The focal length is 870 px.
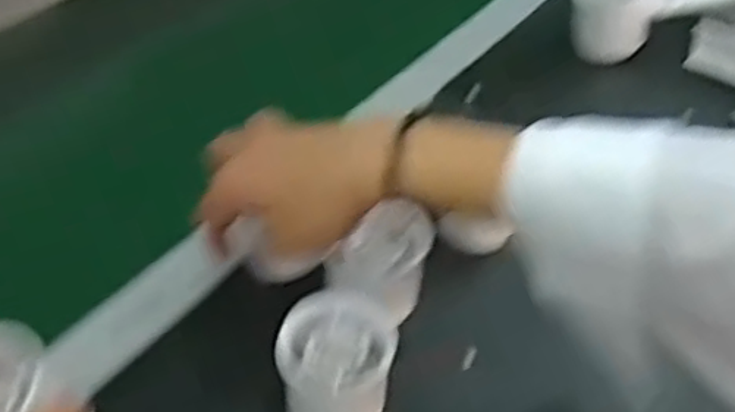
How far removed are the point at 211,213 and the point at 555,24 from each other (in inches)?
15.11

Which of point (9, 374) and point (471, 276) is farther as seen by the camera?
point (471, 276)

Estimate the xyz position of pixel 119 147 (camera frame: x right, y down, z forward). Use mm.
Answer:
(-286, -67, 1020)

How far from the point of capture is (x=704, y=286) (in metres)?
0.321

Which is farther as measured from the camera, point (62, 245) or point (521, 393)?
point (62, 245)

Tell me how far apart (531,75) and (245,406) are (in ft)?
1.251

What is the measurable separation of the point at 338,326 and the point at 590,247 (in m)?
0.151

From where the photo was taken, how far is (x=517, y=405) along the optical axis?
1.581ft

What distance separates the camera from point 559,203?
344 mm

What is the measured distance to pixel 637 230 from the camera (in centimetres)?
32.7

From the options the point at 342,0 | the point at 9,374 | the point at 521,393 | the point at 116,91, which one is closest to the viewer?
the point at 9,374

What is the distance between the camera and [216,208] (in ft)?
1.518

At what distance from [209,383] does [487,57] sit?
0.368m

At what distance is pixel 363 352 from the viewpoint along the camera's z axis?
1.412 ft

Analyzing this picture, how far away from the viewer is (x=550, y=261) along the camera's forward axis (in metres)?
0.361

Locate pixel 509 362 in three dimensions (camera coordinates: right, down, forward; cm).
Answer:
(8.0, 8.9, 48.3)

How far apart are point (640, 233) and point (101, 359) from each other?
0.974ft

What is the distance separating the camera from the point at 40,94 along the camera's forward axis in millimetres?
928

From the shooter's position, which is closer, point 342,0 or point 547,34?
point 547,34

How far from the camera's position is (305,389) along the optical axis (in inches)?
16.69

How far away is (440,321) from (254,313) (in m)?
0.108

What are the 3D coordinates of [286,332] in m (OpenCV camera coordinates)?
(-0.040, 0.063, 0.428)

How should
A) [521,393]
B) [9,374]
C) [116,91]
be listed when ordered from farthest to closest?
[116,91]
[521,393]
[9,374]
